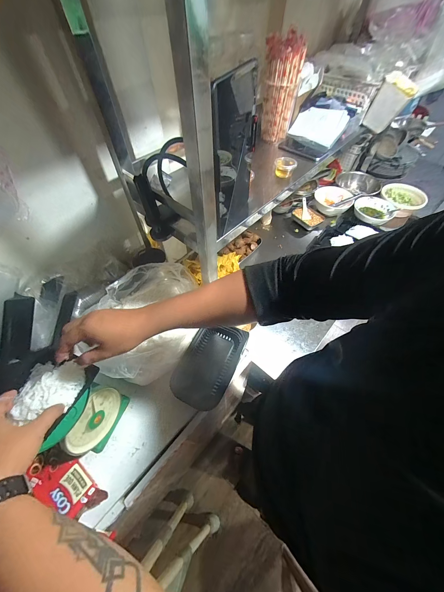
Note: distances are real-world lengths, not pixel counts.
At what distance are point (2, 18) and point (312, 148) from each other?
0.760m

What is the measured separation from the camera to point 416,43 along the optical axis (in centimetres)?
78.8

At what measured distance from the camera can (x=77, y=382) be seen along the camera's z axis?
1.338ft

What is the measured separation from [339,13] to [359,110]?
0.336 metres

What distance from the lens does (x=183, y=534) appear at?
1126 millimetres

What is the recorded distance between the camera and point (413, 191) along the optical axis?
1.181m

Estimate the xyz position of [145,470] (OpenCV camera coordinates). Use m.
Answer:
(-0.175, 0.401, 0.520)

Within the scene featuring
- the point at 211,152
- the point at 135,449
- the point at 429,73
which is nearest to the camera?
the point at 211,152

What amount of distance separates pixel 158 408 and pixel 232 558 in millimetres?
1089

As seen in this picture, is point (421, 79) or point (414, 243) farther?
point (421, 79)

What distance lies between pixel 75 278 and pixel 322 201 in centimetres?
114.7

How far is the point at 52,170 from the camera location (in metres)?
0.523

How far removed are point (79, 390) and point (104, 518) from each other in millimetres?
303

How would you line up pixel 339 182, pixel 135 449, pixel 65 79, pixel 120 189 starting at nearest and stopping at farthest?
pixel 65 79 < pixel 135 449 < pixel 120 189 < pixel 339 182

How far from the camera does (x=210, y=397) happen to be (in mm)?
559

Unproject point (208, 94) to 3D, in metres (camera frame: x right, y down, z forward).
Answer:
(-0.017, -0.254, 0.286)

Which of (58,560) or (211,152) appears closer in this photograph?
(58,560)

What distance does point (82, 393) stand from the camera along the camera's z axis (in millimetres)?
413

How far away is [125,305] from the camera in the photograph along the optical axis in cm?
67.6

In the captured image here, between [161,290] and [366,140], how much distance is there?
1.435 meters

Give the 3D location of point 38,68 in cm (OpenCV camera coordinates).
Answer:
(-32.8, -40.5, 40.4)

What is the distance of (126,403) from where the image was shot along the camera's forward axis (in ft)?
1.912

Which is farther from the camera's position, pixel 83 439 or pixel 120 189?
pixel 120 189
